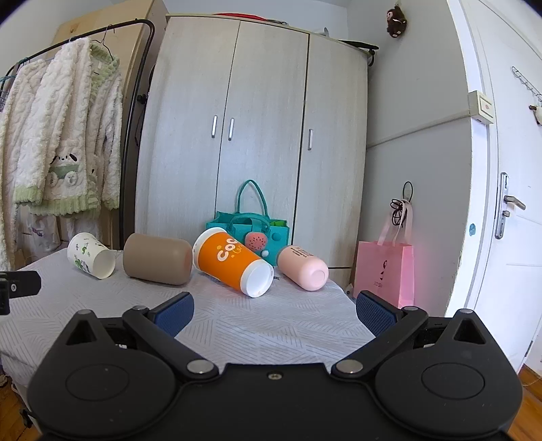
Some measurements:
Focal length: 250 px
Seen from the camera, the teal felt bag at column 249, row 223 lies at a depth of 94.0cm.
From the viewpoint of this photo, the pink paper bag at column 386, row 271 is 88.5cm away.
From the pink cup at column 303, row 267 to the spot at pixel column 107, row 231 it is 106.4cm.
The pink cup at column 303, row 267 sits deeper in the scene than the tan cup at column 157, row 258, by 6.5cm.
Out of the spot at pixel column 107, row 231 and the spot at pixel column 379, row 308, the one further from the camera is the spot at pixel column 107, row 231.
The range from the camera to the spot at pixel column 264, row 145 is 105.9cm.
